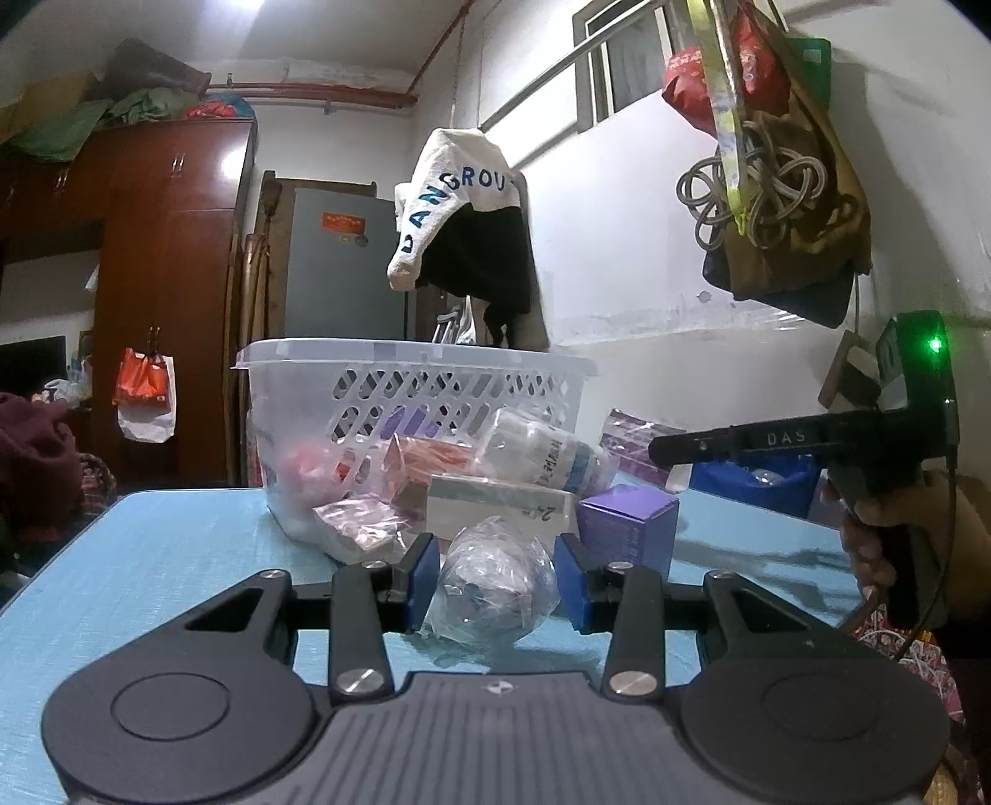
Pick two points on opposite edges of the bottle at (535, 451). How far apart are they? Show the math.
Actual size ≈ 7.6 cm
Edge pixels: (481, 439), (616, 469)
Apparent size = sqrt((616 - 481)^2 + (469 - 439)^2) = 138 px
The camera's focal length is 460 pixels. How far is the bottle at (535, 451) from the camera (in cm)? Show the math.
Distance from the camera = focal length * actual size / apparent size = 460 * 7.6 / 138 = 25.3 cm
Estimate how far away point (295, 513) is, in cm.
28.0
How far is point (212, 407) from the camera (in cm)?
201.2
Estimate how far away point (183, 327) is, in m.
1.89
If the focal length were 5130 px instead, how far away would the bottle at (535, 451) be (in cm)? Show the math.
Distance from the camera = focal length * actual size / apparent size = 5130 * 7.6 / 138 = 282.5 cm
